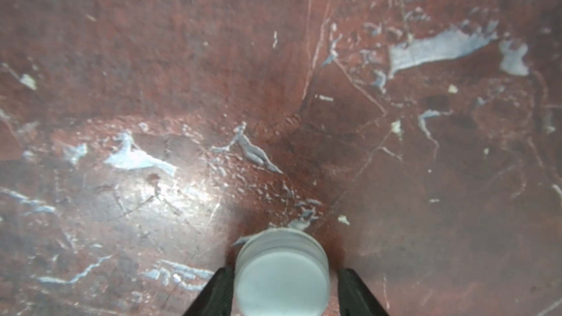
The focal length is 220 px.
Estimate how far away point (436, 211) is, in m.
0.092
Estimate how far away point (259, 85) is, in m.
0.077
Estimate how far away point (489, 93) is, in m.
0.079
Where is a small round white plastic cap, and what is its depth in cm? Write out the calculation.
Pixel: (281, 268)
Endpoints: (235, 280), (329, 280)
Size in the image = 329 − 235 = 94 px
Actual size ≈ 3.7 cm
Distance = focal length × actual size / size in the image = 220 × 3.7 / 94 = 8.7 cm
